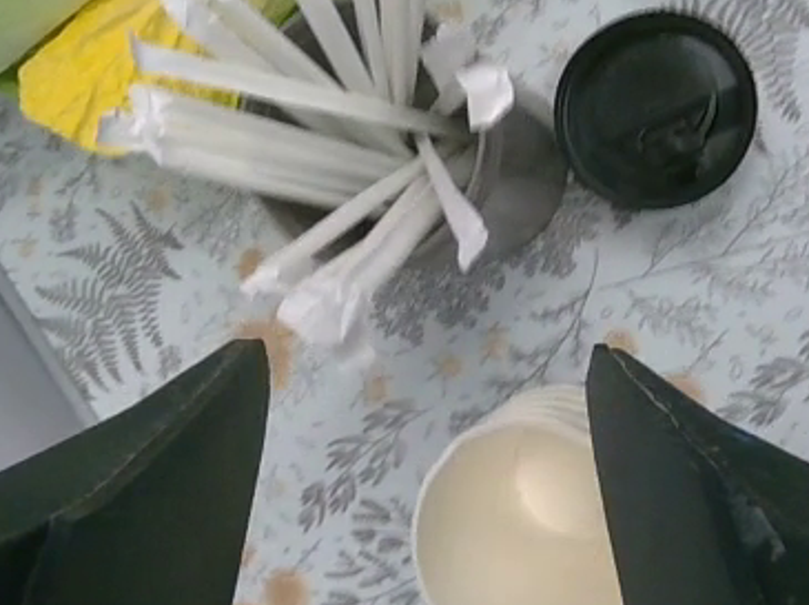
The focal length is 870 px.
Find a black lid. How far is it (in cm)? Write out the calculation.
Location: (657, 94)
Edge pixels: (557, 109), (756, 109)
Size in pixels = 756 - 557 = 199 px
Real size ≈ 9.1 cm
Distance = focal length * real size / size in pixels = 870 * 9.1 / 199 = 39.8 cm
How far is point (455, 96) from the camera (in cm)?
32.2
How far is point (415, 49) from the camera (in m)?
0.34
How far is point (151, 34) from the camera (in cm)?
42.2
